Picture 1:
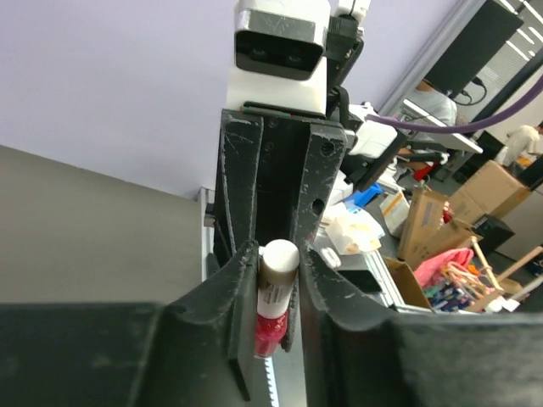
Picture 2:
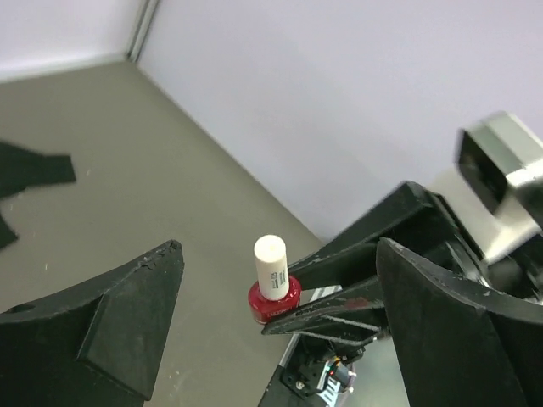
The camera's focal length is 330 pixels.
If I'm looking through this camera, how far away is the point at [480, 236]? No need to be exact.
About 18 cm

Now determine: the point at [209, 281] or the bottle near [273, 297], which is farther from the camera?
The point at [209, 281]

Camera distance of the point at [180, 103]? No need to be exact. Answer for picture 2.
About 84 cm

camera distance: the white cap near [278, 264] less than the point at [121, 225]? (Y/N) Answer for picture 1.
Y

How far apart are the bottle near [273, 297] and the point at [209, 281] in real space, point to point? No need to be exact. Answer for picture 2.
About 44 cm

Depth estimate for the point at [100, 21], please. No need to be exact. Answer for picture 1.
About 56 cm

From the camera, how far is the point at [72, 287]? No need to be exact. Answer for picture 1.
About 50 cm

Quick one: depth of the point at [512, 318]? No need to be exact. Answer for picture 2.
About 6 cm

